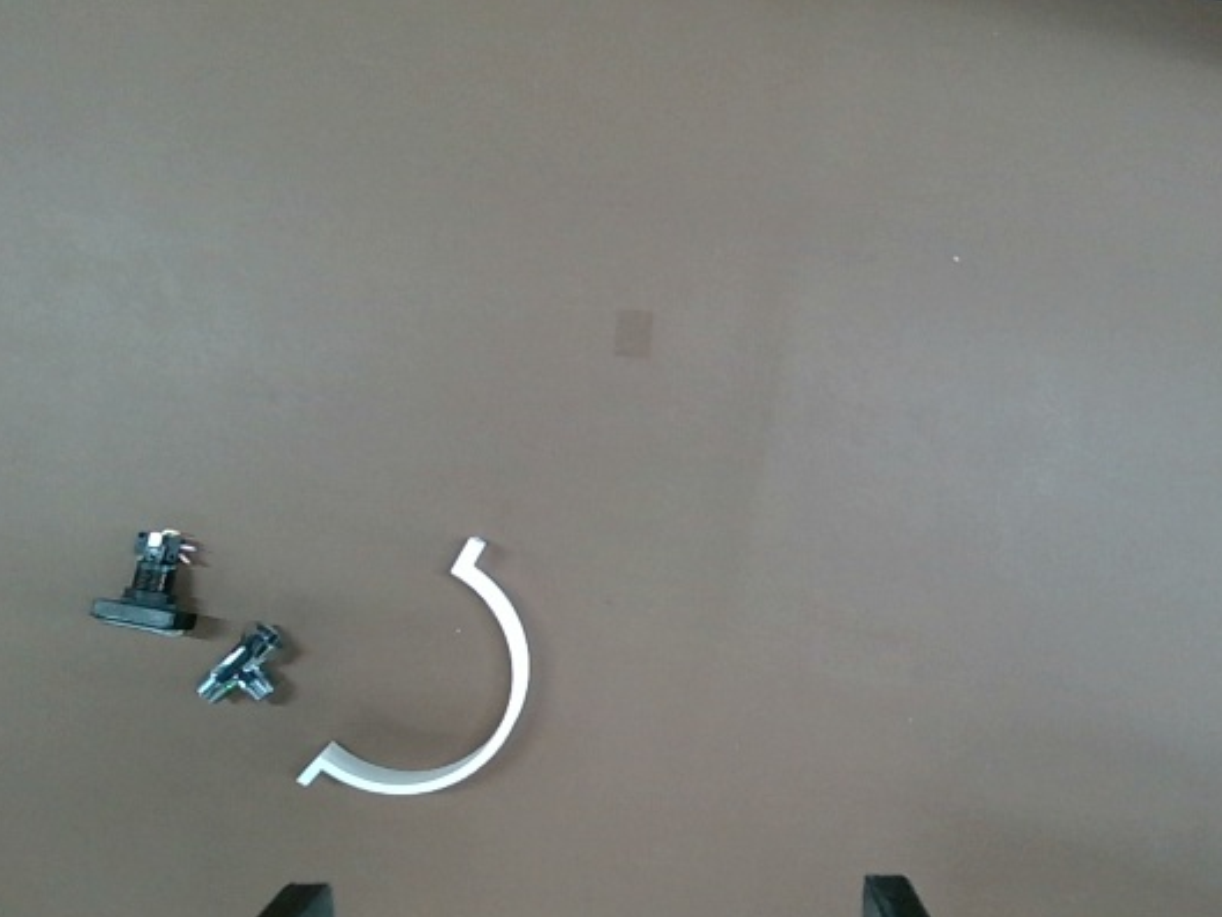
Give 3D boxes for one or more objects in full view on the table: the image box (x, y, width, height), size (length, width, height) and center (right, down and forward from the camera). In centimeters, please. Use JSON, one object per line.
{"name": "white curved plastic part", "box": [299, 537, 231, 260], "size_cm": [18.8, 9.4, 1.7], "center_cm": [-10.7, 15.4, 57.4]}

